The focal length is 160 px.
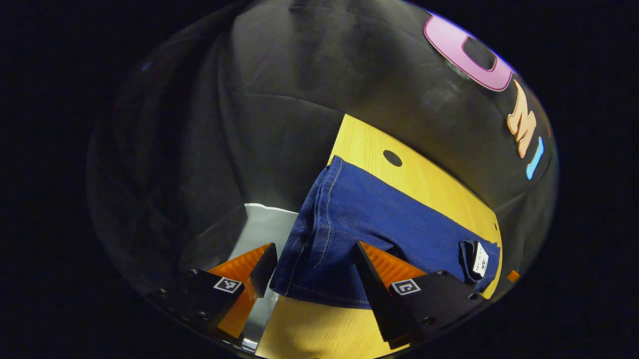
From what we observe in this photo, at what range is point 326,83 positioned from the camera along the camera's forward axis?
337mm

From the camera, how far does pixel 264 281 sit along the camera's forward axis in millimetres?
94

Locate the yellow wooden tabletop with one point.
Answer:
[429, 179]

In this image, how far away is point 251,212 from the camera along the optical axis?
0.843 m

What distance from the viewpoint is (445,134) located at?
349mm

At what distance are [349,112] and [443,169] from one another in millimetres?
401

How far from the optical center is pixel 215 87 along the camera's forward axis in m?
0.257

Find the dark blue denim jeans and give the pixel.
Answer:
(379, 220)

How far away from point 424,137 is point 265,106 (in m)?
0.474

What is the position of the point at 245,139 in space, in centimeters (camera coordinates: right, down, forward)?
(-23.1, -15.3, 44.6)

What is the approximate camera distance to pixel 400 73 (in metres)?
0.257

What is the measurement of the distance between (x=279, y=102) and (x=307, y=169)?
291 mm

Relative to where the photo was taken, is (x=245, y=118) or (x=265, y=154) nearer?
(x=245, y=118)

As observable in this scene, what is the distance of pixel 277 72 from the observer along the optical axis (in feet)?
0.974

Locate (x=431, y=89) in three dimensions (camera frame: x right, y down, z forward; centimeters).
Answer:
(28.2, -26.4, 26.0)

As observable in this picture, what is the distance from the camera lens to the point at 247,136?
439 mm

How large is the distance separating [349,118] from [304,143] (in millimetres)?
170

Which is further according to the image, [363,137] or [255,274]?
[363,137]
